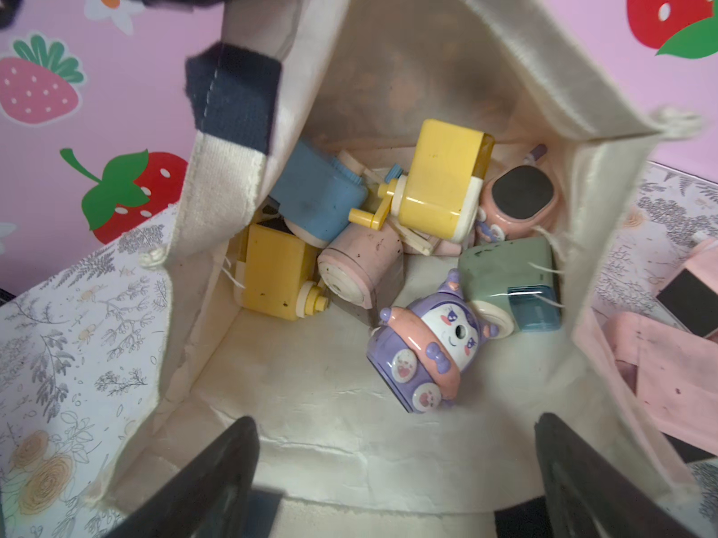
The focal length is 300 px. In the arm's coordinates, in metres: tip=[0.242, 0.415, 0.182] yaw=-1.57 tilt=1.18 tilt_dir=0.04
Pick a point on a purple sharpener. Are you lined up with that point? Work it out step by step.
Purple sharpener: at (416, 355)
Spot straight below the gripper: (413, 495)
Error right in the image: about 0.007 m
Error up in the image: about 0.065 m
Image right, in the arm's axes = (cos(yaw), sin(yaw)) = (cos(-1.57), sin(-1.57)) = (0.001, -1.000)
Image up, in the arm's axes = (-sin(yaw), cos(yaw)) = (1.000, 0.001)
Move = error right * image right + error up * image up = 0.007 * (0.001, -1.000) + 0.065 * (1.000, 0.001) = (0.065, -0.007) m
Goal = tip + move = (0.242, 0.415) + (0.065, -0.007) = (0.307, 0.408) m
Length of the move = sqrt(0.065^2 + (-0.007)^2) = 0.065 m
Lined up (within 0.02 m)? 0.065 >= 0.02, so no
